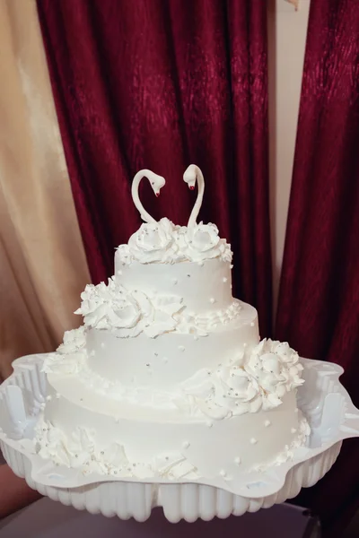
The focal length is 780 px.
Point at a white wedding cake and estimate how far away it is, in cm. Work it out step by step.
Location: (170, 367)
Opposite edges: (161, 178), (172, 477)
Span in the image = sqrt((172 - 161)**2 + (477 - 178)**2) = 299 px
Real span ~ 33.1 cm
Depth = focal length * real span / span in the image = 780 * 33.1 / 299 = 86.3 cm
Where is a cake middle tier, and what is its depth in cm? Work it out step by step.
Location: (169, 352)
Opposite edges: (88, 365), (258, 336)
Span in the image = sqrt((258 - 88)**2 + (365 - 336)**2) = 172 px
Real span ~ 19.2 cm
Depth = focal length * real span / span in the image = 780 * 19.2 / 172 = 87.1 cm
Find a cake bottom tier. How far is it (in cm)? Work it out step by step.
Location: (160, 437)
Opposite edges: (39, 429), (300, 445)
Span in the image = sqrt((300 - 39)**2 + (445 - 429)**2) = 261 px
Real span ~ 27.9 cm
Depth = focal length * real span / span in the image = 780 * 27.9 / 261 = 83.4 cm
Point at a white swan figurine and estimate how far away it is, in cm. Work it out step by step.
Location: (191, 183)
Opposite edges: (194, 164), (195, 225)
Span in the image = sqrt((195 - 194)**2 + (225 - 164)**2) = 61 px
Real span ~ 7.1 cm
Depth = focal length * real span / span in the image = 780 * 7.1 / 61 = 90.8 cm
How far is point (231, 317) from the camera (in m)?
0.90
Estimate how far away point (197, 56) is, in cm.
114.2
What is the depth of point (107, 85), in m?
1.16
